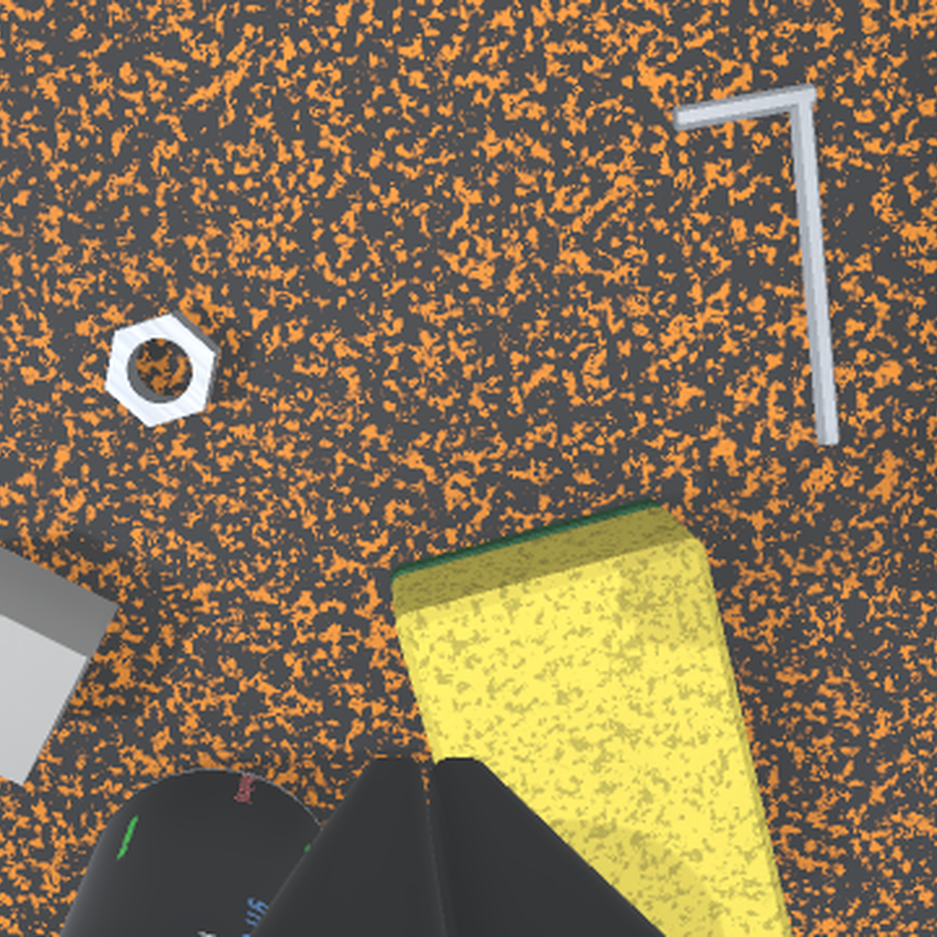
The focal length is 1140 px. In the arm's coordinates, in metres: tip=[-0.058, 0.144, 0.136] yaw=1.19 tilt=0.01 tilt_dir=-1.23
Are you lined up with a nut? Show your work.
Nut: pixel (131, 381)
Going straight down, the gripper lands at: (401, 626)
Offset right in the picture: about -0.051 m
Offset up in the picture: about 0.041 m
Picture right, in the arm's axes = (cos(yaw), sin(yaw)) = (cos(1.19), sin(1.19)) = (0.372, 0.928)
Picture up, in the arm's axes = (-sin(yaw), cos(yaw)) = (-0.928, 0.372)
Move = offset right * picture right + offset up * picture up = -0.051 * (0.372, 0.928) + 0.041 * (-0.928, 0.372) = (-0.057, -0.032) m
Goal = tip + move = (-0.058, 0.144) + (-0.057, -0.032) = (-0.115, 0.112) m
Length of the move = sqrt((-0.057)^2 + (-0.032)^2) = 0.065 m
Lined up (within 0.02 m)? 0.065 >= 0.02, so no
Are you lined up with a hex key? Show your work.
Hex key: pixel (808, 222)
Going straight down, the gripper lands at: (401, 626)
Offset right in the picture: about 0.078 m
Offset up in the picture: about 0.071 m
Picture right, in the arm's axes = (cos(yaw), sin(yaw)) = (cos(1.19), sin(1.19)) = (0.372, 0.928)
Picture up, in the arm's axes = (-sin(yaw), cos(yaw)) = (-0.928, 0.372)
Move = offset right * picture right + offset up * picture up = 0.078 * (0.372, 0.928) + 0.071 * (-0.928, 0.372) = (-0.037, 0.099) m
Goal = tip + move = (-0.058, 0.144) + (-0.037, 0.099) = (-0.095, 0.243) m
Length of the move = sqrt((-0.037)^2 + 0.099^2) = 0.106 m
Lined up (within 0.02 m)? 0.106 >= 0.02, so no
